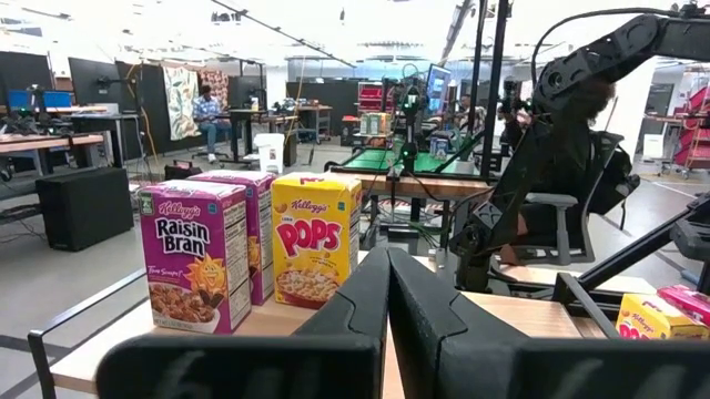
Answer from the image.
Give the depth of the point at (521, 282) relative to the camera. In centimeters, please.
66.1

The point at (81, 242) is how far from the camera? In centimeters, please.
285.5

What distance is the point at (598, 276) from the camera at? In centimeters, please.
58.0

Find the depth of the point at (306, 203). In centimeters, please.
31.4

Based on this photo, what's the distance between the point at (444, 263) and the point at (8, 217)? In centimeters, please.
372.2

If I'm looking through this camera, how far away is the point at (8, 217)? In centimeters, please.
290.1

the depth at the point at (222, 54)? In centimeters, please.
482.8

Checking: how far is the point at (444, 263) from my camera right now? In centimeters, please.
73.1

